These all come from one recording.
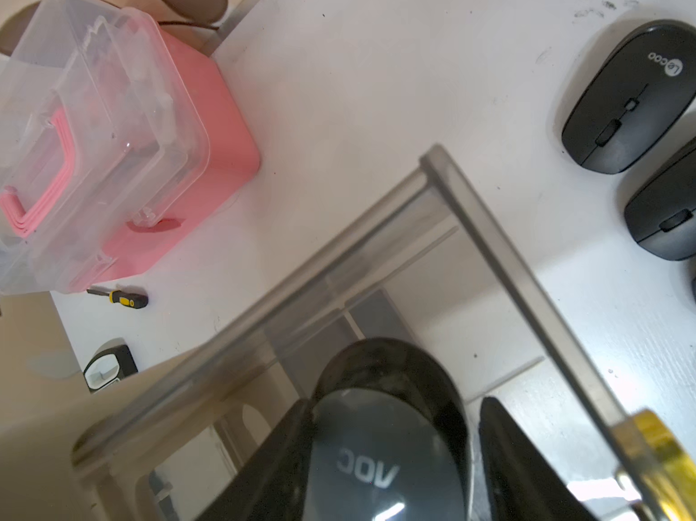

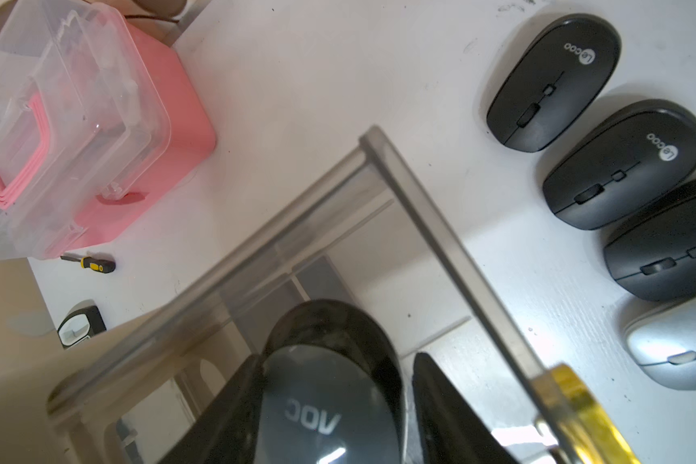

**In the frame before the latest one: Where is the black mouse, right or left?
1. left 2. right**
2. right

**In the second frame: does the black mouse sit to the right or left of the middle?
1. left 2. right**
2. right

